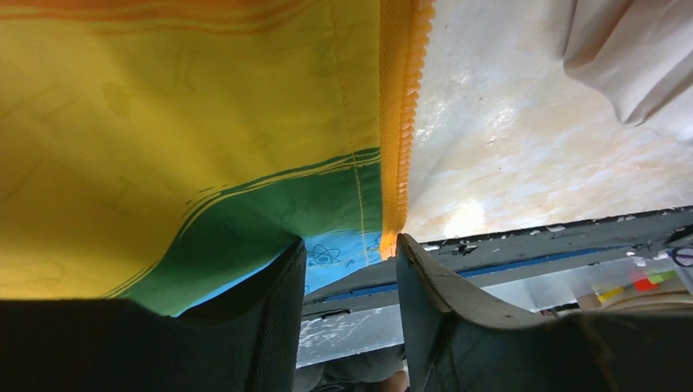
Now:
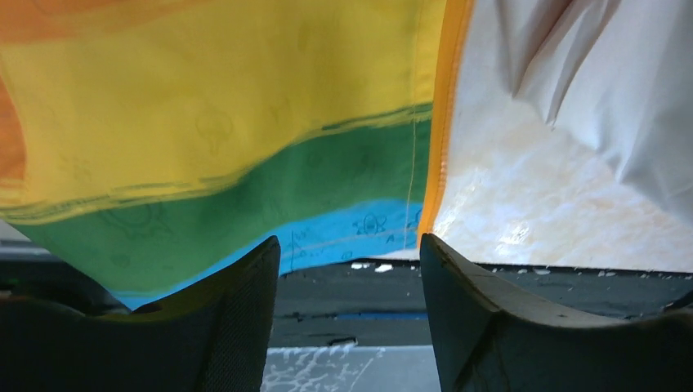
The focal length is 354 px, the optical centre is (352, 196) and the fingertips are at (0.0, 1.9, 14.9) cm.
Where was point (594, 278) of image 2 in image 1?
[612, 224]
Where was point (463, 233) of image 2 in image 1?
[471, 215]
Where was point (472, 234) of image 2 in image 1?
[482, 214]
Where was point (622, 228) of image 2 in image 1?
[661, 181]
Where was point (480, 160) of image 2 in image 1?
[502, 147]
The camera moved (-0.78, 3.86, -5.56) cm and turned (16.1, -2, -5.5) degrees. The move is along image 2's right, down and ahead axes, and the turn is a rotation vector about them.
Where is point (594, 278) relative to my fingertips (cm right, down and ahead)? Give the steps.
In image 1: (612, 224)
Lens distortion: small
Corrected for the turn = (612, 224) rotated by (-16.1, 2, 5.5) degrees = (643, 361)
Parallax in y = 361 − 278 = 83 px
Pixels from centre = 361 − 196 = 165 px
Depth = (focal length × move down − pixels from centre × move ahead) / parallax = (354 × 3.86 − 165 × (-5.56)) / 83 = (1366.44 − (-917.4)) / 83 = 2283.84 / 83 = 27.5 cm
Right of the camera ≈ 19.0 cm
Down from the camera ≈ 6.5 cm
Offset = (right, down, depth) − fingertips = (19.0, 6.5, 27.5) − (0.0, 1.9, 14.9) = (19.0, 4.6, 12.6) cm
Between the fingers? no
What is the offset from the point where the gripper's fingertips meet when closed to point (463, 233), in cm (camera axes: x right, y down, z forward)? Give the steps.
In image 1: (471, 215)
Lens distortion: small
Corrected for the turn = (471, 215) rotated by (-16.1, 2, 5.5) degrees = (485, 333)
Parallax in y = 333 − 233 = 100 px
Pixels from centre = 333 − 196 = 137 px
Depth = (focal length × move down − pixels from centre × move ahead) / parallax = (354 × 3.86 − 137 × (-5.56)) / 100 = (1366.44 − (-761.72)) / 100 = 2128.16 / 100 = 21.3 cm
Right of the camera = (x − centre x) × depth / focal length = (463 − 352) × 21.3 / 354 = 6.7 cm
Down from the camera = (y − centre y) × depth / focal length = (233 − 196) × 21.3 / 354 = 2.2 cm
Offset = (right, down, depth) − fingertips = (6.7, 2.2, 21.3) − (0.0, 1.9, 14.9) = (6.7, 0.3, 6.4) cm
Between the fingers? no
